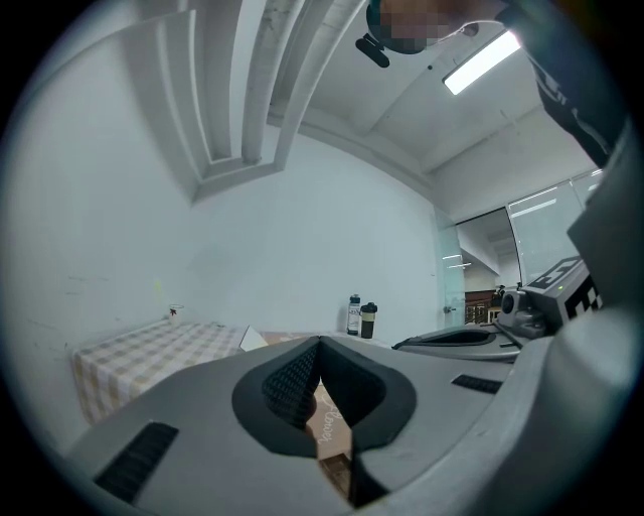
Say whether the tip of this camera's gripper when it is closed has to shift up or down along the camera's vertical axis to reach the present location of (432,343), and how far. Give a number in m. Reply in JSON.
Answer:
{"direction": "down", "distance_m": 0.028}

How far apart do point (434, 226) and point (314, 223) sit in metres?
1.830

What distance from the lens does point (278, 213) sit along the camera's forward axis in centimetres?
97.8

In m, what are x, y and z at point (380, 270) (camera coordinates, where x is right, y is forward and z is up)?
(0.492, 1.241, -0.123)

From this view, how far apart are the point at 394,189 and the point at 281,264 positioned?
1.542 metres

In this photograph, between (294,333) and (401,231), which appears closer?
(294,333)

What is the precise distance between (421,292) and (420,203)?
3.993ft

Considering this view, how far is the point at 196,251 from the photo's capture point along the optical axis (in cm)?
72.9

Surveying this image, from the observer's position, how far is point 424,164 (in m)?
2.360

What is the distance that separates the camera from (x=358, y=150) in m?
1.739

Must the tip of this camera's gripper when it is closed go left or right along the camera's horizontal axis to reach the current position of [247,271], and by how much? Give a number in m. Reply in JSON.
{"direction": "left", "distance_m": 0.453}

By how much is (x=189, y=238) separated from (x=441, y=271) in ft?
8.440

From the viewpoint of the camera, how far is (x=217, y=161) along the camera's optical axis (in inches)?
34.04

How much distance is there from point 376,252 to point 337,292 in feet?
1.689

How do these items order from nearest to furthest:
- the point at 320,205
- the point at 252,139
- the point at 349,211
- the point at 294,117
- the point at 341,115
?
the point at 294,117
the point at 252,139
the point at 320,205
the point at 349,211
the point at 341,115

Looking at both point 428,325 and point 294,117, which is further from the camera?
point 428,325

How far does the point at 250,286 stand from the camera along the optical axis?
820mm

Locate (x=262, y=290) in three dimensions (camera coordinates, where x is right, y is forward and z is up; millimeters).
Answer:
(-359, 843, -204)

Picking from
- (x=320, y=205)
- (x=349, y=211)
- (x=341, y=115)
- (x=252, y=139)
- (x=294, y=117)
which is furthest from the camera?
(x=341, y=115)

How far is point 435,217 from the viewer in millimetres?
1939

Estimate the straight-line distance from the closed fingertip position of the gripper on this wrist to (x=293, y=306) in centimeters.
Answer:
84.9

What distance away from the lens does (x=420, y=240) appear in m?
1.607

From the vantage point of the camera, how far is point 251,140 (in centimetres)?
78.0

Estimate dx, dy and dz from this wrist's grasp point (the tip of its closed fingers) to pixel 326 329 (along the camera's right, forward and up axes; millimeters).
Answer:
(15, 839, -431)

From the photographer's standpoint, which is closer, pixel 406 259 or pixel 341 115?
pixel 406 259

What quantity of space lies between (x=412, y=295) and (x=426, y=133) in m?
2.616

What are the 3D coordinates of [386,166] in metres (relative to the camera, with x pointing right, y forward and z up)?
(0.933, 1.936, 1.310)
